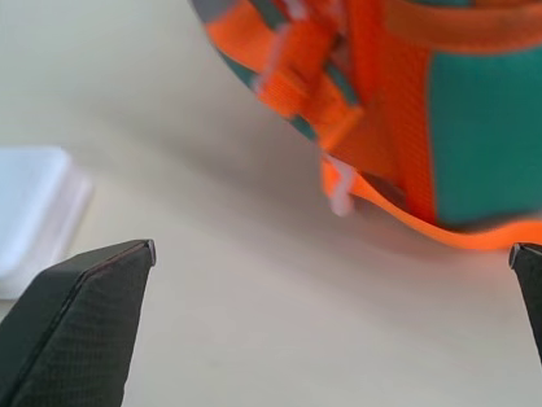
[request] Which is further off, the spot at (87, 385) or the backpack at (505, 73)?
[reply] The backpack at (505, 73).
[request] Tell me how far into the scene the spot at (40, 253) sits, measured from the camera. Give it in mm.
[reply] 220 mm.
[request] Given the spot at (138, 296) and the spot at (431, 152), return the one farther from the camera.
[reply] The spot at (431, 152).
[request] Need the camera-distance difference: the spot at (318, 292) minus the spot at (105, 276). Give it in mm.
[reply] 110 mm.
[request] In this picture, how far from the camera is the spot at (475, 73) (mm)?
[reply] 135 mm.
[request] How far would I have to move to get from the backpack at (505, 73) to the spot at (40, 253) in a straight line (mm)?
[reply] 190 mm.
